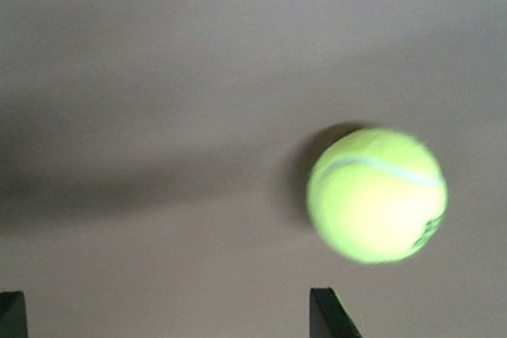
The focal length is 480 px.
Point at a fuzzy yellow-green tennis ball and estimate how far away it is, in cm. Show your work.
Pixel: (375, 184)
Edge pixels: (328, 244), (426, 146)
Span in the image = √((426 − 328)² + (244 − 146)²) = 139 px
Real span ≈ 7.1 cm
Depth = focal length × real span ÷ span in the image = 480 × 7.1 ÷ 139 = 24.5 cm
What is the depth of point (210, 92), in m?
0.26
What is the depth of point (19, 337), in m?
0.14
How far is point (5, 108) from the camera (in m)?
0.25
